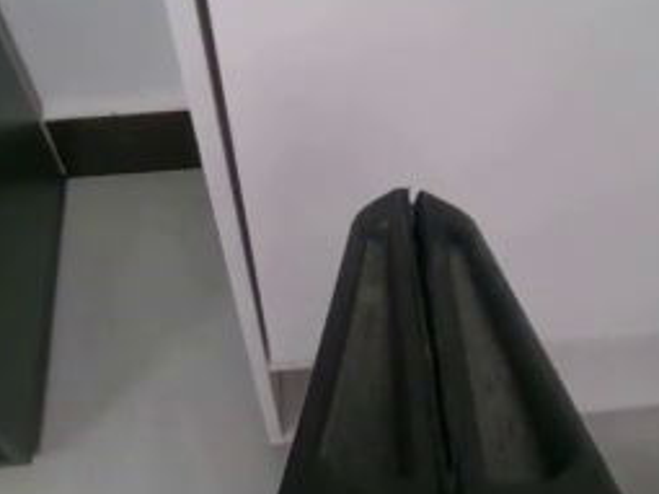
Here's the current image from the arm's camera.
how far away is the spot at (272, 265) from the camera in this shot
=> 38.2cm
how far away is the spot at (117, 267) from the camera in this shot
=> 65.8cm
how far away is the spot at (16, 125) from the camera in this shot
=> 59.5cm
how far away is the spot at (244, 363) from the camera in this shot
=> 61.4cm
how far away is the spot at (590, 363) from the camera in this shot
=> 58.5cm
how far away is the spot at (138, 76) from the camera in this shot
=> 62.9cm
